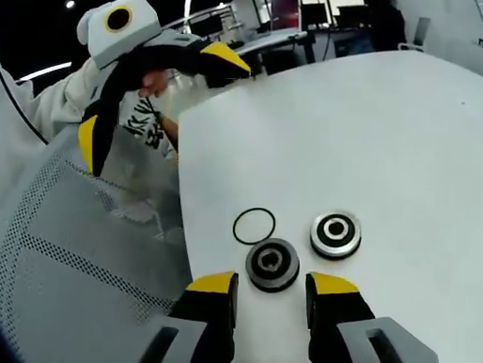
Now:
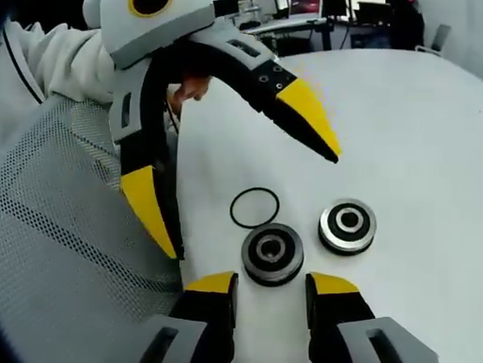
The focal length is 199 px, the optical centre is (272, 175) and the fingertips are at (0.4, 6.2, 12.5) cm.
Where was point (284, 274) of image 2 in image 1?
[284, 280]
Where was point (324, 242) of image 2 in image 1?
[316, 250]
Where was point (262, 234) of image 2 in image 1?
[262, 248]
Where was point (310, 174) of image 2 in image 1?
[297, 187]
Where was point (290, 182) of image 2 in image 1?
[281, 198]
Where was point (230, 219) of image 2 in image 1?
[233, 238]
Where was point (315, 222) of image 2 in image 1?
[306, 233]
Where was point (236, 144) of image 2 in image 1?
[231, 166]
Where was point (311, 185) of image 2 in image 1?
[301, 200]
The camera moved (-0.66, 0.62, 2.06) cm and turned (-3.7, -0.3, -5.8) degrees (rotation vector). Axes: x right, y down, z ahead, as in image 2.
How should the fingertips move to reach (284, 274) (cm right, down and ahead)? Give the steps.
In image 1: (284, 280)
Lens distortion: too large to triangulate
Depth by eye ≈ 11.5 cm
Right of the camera ≈ 0.8 cm
Down from the camera ≈ 6.3 cm
From the fingertips = (right, down, depth) - fingertips = (0.8, 6.3, 11.5) - (0.4, 6.2, 12.5) = (0.4, 0.1, -1.0) cm
Would closing now pinch that exact spot? yes
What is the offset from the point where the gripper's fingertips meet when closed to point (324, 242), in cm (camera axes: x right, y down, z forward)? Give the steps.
In image 1: (316, 250)
Lens distortion: small
Without the rotation = (316, 250) rotated by (3.7, 0.3, 5.8) degrees = (309, 240)
Disparity in x = 309 - 324 = -15 px
Pixels from centre = 309 - 272 = 37 px
Depth = (focal length · move right - pixels from centre · move ahead) / disparity = (199 · (-0.66) - 37 · 2.06) / (-15) = (-131.34 - 76.22) / (-15) = -207.56 / (-15) = 13.8 cm
Right of the camera ≈ 3.9 cm
Down from the camera ≈ 4.9 cm
From the fingertips = (right, down, depth) - fingertips = (3.9, 4.9, 13.8) - (0.4, 6.2, 12.5) = (3.5, -1.3, 1.3) cm
Would closing now pinch that exact spot? maybe
